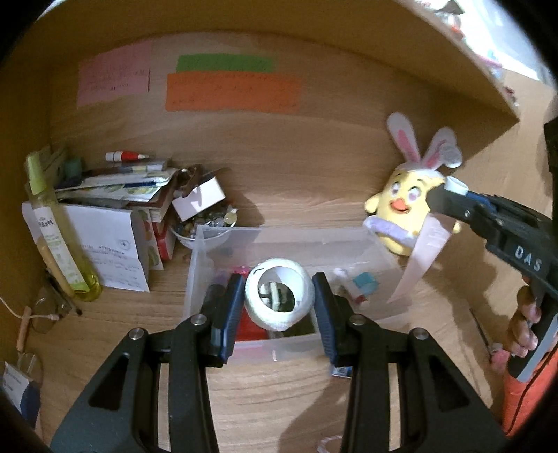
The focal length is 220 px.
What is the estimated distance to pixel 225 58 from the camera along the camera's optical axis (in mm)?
235

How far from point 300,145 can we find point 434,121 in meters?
0.333

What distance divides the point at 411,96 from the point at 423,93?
1.61 inches

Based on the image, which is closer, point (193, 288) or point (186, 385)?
point (186, 385)

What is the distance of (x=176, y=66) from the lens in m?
0.222

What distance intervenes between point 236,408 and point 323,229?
25.2cm

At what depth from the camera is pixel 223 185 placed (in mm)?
356

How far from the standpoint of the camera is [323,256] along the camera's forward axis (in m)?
0.332

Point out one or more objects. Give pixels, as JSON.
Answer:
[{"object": "clear plastic bin", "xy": [200, 264]}, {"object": "white tape roll", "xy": [277, 299]}]

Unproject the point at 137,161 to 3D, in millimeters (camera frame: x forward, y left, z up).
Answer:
(268, 218, 99)

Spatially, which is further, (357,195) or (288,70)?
(357,195)

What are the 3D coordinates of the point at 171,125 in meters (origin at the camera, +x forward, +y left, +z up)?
(0.274, 0.166, 0.155)

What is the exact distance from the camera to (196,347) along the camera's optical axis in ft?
0.200

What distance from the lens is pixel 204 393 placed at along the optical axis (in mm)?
45

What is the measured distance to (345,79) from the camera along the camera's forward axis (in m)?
0.287

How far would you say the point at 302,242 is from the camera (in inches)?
12.03

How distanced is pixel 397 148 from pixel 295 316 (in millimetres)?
425
